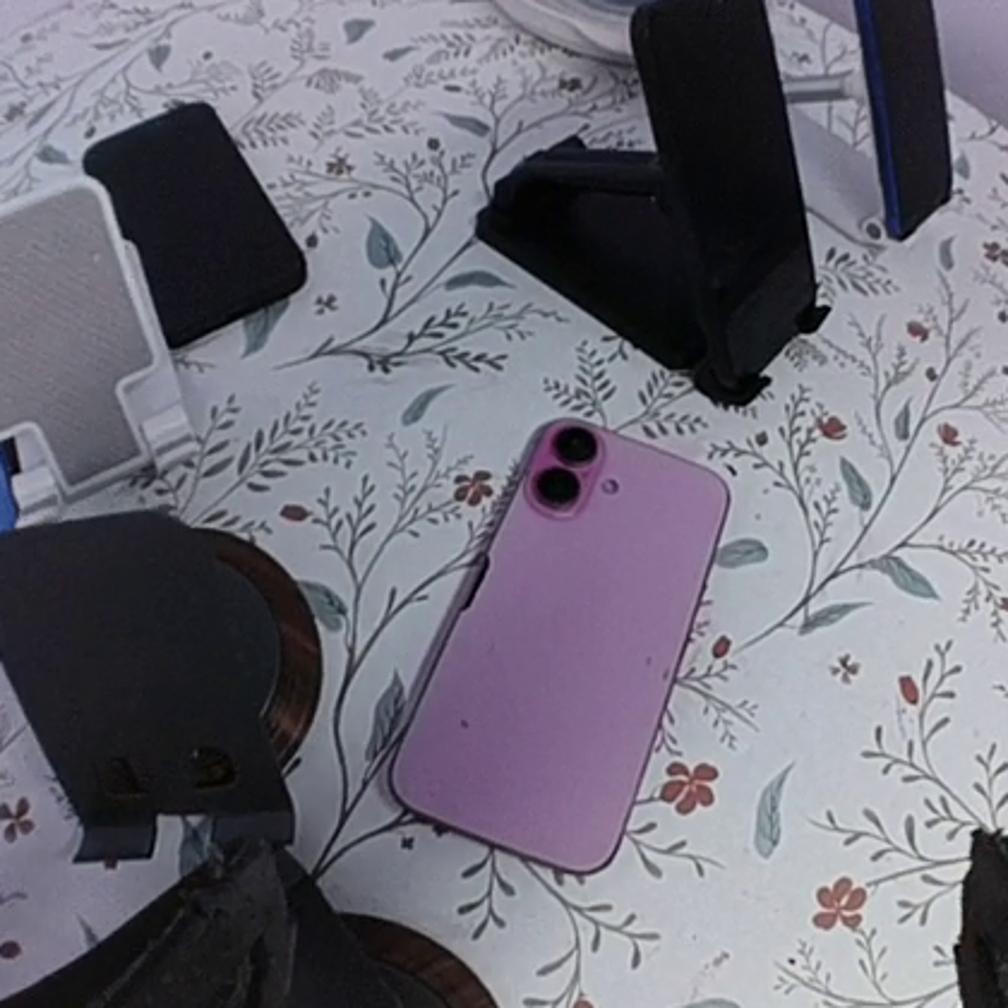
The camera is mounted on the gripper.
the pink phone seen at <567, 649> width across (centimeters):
6.8
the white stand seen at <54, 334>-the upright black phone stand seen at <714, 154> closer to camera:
white stand
